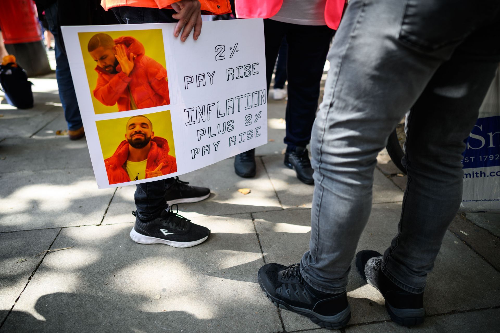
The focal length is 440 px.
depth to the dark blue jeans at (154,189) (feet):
5.5
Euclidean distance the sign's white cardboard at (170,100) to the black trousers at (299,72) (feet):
3.0
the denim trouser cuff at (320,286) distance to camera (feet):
4.3
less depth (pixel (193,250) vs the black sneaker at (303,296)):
black sneaker at (303,296)
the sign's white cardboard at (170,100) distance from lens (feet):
4.9
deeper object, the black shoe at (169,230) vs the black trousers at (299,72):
black trousers
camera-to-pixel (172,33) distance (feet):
4.7
